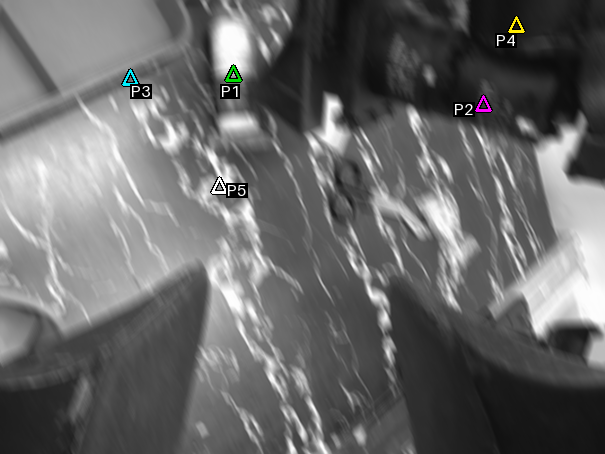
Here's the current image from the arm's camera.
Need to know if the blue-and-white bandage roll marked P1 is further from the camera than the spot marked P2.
Yes
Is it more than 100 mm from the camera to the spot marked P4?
Yes
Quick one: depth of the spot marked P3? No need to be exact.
320 mm
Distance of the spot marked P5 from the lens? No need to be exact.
359 mm
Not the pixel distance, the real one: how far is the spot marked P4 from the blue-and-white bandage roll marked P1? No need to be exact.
213 mm
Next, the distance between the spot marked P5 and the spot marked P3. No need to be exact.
103 mm
